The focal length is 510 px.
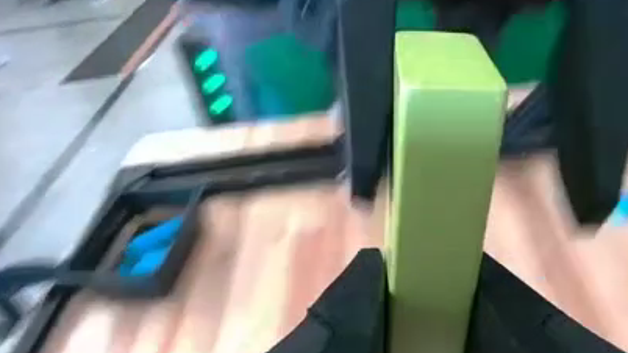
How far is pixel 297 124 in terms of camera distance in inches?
32.49

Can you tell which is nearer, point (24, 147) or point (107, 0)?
point (24, 147)

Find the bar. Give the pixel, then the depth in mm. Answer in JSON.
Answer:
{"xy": [441, 150], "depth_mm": 71}

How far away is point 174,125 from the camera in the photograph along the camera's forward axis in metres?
2.814

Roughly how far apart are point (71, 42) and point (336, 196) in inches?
176.62

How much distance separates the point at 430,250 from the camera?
0.078m

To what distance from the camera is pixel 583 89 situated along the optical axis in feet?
0.362

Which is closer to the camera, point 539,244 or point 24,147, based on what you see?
point 539,244

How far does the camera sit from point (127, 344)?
1.708 feet

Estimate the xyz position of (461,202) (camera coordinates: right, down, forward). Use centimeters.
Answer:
(2.2, 0.4, 7.4)

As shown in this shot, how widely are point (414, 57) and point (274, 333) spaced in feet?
1.472

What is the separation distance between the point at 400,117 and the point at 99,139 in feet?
10.068

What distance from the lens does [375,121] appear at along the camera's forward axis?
115 millimetres

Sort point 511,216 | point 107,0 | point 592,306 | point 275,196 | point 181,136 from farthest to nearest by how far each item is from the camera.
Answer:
point 107,0, point 181,136, point 275,196, point 511,216, point 592,306

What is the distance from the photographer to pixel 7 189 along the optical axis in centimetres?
270.9

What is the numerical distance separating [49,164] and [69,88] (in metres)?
1.126

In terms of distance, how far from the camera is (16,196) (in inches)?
103.90

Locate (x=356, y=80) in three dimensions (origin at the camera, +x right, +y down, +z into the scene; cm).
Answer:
(1.0, -2.2, 11.7)
